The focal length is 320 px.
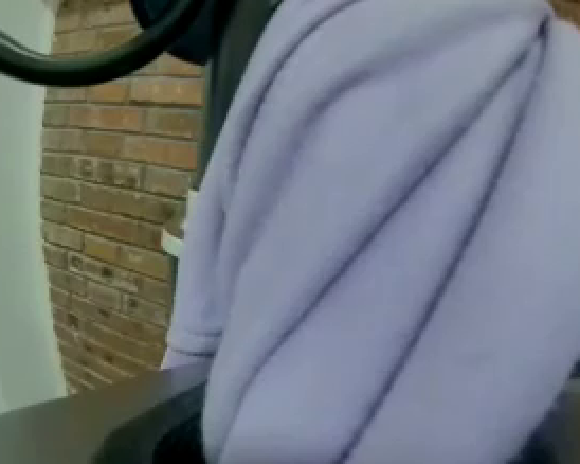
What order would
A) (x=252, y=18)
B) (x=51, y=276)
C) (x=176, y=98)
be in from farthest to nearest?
(x=51, y=276) → (x=176, y=98) → (x=252, y=18)

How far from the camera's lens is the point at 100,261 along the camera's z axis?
2.246ft

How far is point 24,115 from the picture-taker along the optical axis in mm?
615

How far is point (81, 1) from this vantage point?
566 mm

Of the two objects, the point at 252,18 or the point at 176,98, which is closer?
the point at 252,18

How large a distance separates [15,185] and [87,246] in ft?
0.795

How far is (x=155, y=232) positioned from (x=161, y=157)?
0.489ft

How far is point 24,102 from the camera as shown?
60.6 cm

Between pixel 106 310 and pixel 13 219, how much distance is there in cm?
32.3

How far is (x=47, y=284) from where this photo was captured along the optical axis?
76.3 cm

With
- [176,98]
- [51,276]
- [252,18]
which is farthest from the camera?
[51,276]

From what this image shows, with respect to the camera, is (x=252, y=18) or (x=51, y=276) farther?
(x=51, y=276)

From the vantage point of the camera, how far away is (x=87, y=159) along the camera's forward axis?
0.636 meters

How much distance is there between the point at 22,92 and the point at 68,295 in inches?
20.21

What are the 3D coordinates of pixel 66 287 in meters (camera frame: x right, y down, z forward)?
(-0.574, 0.151, 0.740)

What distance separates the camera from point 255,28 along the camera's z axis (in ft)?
0.321

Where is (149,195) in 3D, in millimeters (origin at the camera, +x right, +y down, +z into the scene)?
(-281, -68, 610)

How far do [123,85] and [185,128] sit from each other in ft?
0.596

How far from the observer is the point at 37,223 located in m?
0.717

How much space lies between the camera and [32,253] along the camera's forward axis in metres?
0.718

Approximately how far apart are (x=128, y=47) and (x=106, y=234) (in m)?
0.674

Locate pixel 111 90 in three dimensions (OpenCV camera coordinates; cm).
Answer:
(-38.1, -29.0, 58.8)
